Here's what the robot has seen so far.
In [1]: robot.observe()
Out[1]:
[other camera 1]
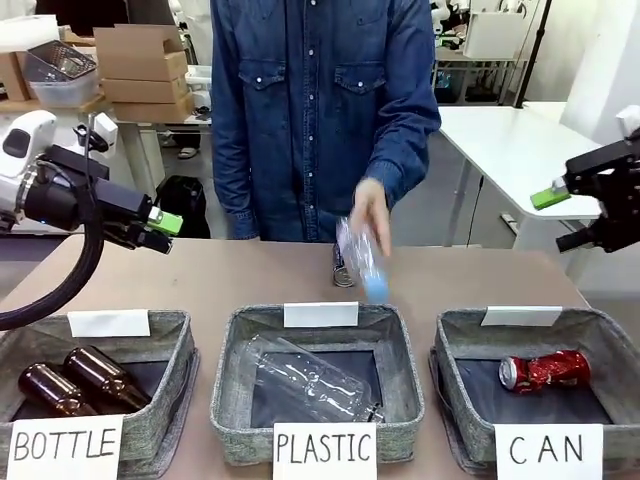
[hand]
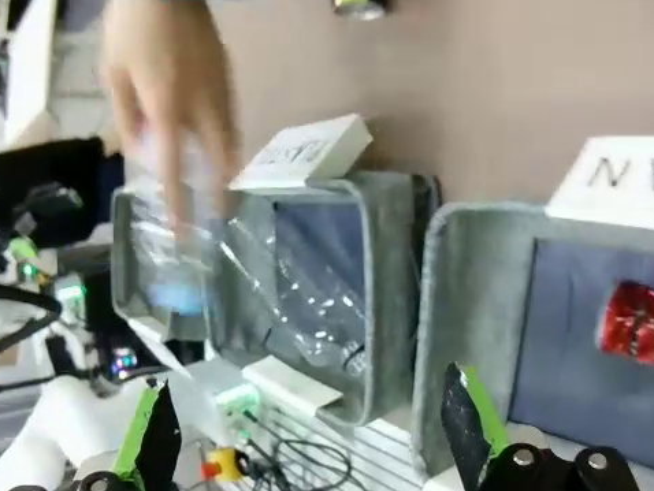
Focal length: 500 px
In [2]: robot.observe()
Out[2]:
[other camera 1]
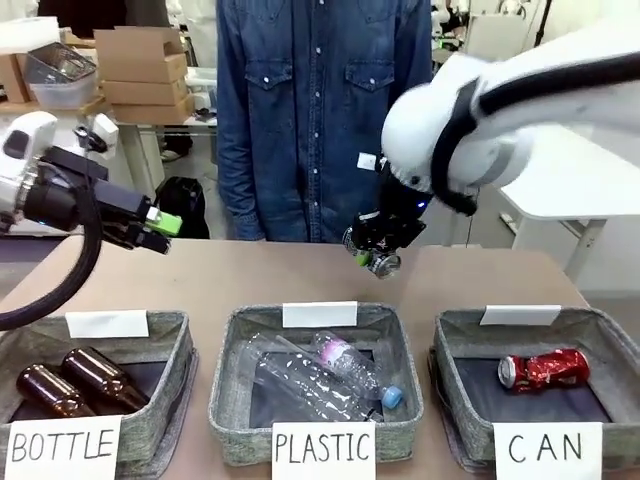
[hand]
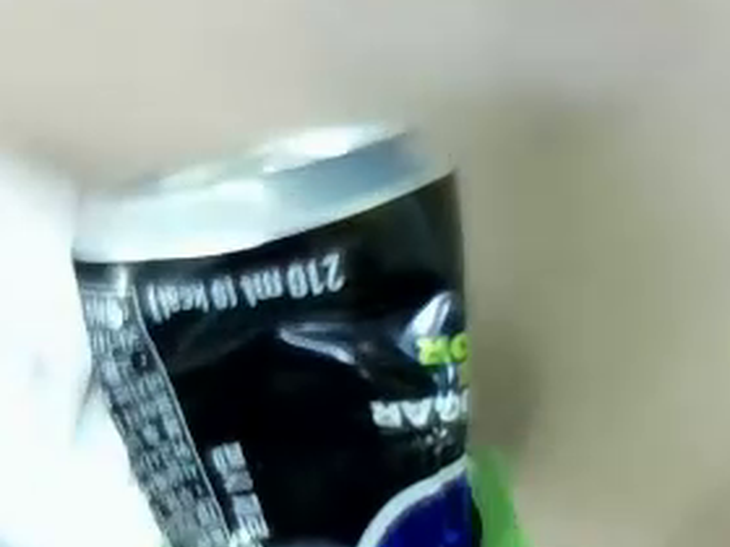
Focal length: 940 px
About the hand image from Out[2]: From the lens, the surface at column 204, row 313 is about 10 centimetres away.
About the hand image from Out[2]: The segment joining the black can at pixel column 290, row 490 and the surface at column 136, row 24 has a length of 22 centimetres.
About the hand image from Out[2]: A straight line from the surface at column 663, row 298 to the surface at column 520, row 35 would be 9 centimetres long.
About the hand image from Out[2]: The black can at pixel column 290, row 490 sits 10 centimetres from the camera.
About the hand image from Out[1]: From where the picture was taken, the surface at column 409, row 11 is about 45 centimetres away.
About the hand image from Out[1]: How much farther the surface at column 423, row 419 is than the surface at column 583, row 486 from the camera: 27 centimetres.
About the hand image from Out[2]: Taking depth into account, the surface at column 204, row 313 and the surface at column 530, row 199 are 19 centimetres apart.
